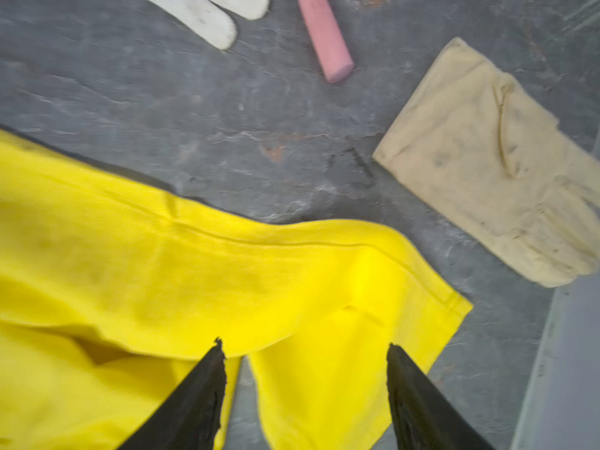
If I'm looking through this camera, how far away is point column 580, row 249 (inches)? Close to 9.5 inches.
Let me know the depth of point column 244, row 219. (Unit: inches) 8.9 inches, roughly.
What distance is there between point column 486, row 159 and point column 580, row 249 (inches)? 4.8 inches or so.
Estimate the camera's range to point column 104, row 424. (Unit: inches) Estimated at 7.7 inches.
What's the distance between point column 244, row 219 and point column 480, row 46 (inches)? Approximately 10.8 inches.
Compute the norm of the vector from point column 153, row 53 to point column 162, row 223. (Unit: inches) They're about 5.3 inches apart.
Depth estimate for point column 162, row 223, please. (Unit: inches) 8.6 inches, roughly.
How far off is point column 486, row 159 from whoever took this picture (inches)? Roughly 9.3 inches.
